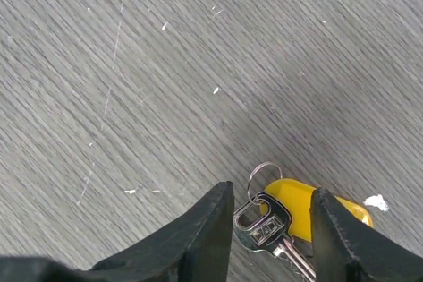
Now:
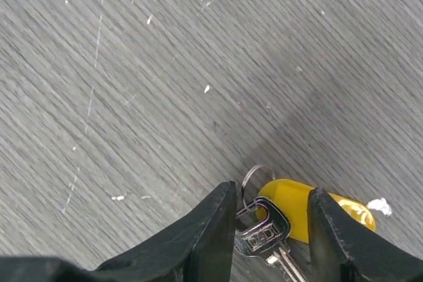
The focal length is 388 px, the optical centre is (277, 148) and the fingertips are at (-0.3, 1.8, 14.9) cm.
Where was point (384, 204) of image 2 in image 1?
[380, 200]
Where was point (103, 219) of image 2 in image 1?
[115, 212]
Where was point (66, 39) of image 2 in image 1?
[87, 43]
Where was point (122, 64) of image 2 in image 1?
[137, 66]
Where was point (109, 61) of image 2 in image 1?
[126, 63]
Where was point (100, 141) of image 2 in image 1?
[115, 138]
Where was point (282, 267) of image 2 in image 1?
[287, 257]
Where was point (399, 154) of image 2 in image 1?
[395, 153]
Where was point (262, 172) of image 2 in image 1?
[266, 170]
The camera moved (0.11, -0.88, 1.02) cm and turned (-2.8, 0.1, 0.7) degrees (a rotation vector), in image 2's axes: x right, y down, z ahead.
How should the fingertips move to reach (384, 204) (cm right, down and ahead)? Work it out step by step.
Same point in image 1: (380, 200)
Lens distortion: small
With the camera's turn undone = (380, 200) rotated by (2.8, -0.1, -0.7) degrees = (379, 180)
Parallax in y = 180 - 204 = -24 px
Pixels from centre = 180 - 148 = 32 px
Depth = (focal length * move down - pixels from centre * move ahead) / parallax = (388 * (-0.88) - 32 * 1.02) / (-24) = (-341.44 - 32.64) / (-24) = -374.08 / (-24) = 15.6 cm
Right of the camera = (x - centre x) * depth / focal length = (384 - 277) * 15.6 / 388 = 4.3 cm
Down from the camera = (y - centre y) * depth / focal length = (204 - 148) * 15.6 / 388 = 2.3 cm
Offset = (right, down, depth) - fingertips = (4.3, 2.3, 15.6) - (-0.3, 1.8, 14.9) = (4.6, 0.5, 0.7) cm
If I closed now, would that point be between the fingertips? maybe
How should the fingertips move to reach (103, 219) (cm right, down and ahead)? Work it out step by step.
Same point in image 1: (115, 212)
Lens distortion: small
With the camera's turn undone = (115, 212) rotated by (2.8, -0.1, -0.7) degrees = (116, 195)
Parallax in y = 195 - 219 = -24 px
Pixels from centre = 195 - 148 = 47 px
Depth = (focal length * move down - pixels from centre * move ahead) / parallax = (388 * (-0.88) - 47 * 1.02) / (-24) = (-341.44 - 47.94) / (-24) = -389.38 / (-24) = 16.2 cm
Right of the camera = (x - centre x) * depth / focal length = (103 - 277) * 16.2 / 388 = -7.3 cm
Down from the camera = (y - centre y) * depth / focal length = (219 - 148) * 16.2 / 388 = 3.0 cm
Offset = (right, down, depth) - fingertips = (-7.3, 3.0, 16.2) - (-0.3, 1.8, 14.9) = (-7.0, 1.2, 1.3) cm
If I closed now, would that point be between the fingertips? no
